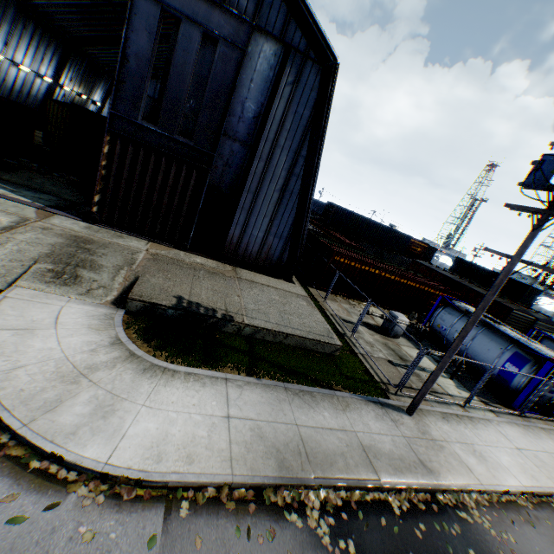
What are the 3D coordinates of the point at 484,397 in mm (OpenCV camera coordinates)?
(10028, 5841, 13398)

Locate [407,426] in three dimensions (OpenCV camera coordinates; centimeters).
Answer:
(425, 487, 903)

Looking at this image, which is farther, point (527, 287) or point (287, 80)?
point (527, 287)

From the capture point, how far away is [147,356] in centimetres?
750

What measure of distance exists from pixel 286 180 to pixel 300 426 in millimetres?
11622

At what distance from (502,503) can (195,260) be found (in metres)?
14.2

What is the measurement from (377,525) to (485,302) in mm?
6571

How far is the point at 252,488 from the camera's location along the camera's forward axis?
18.3 ft

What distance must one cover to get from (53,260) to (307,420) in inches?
382

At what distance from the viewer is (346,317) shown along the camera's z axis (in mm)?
16406

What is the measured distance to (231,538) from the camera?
15.4 feet

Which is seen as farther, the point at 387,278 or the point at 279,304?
the point at 387,278

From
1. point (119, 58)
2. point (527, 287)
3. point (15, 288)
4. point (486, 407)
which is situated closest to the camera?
point (15, 288)

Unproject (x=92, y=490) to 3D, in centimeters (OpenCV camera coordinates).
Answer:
(-305, 352, 457)

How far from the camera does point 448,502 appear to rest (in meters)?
7.10

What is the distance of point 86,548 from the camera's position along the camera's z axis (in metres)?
3.95

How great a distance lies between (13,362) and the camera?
5875 millimetres

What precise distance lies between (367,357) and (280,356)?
188 inches

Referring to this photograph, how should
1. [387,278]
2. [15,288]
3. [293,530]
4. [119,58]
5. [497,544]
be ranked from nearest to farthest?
[293,530] → [497,544] → [15,288] → [119,58] → [387,278]

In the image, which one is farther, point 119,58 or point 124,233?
point 124,233

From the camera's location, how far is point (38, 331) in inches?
271

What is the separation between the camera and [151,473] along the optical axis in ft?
16.3

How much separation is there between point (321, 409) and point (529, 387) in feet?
38.1
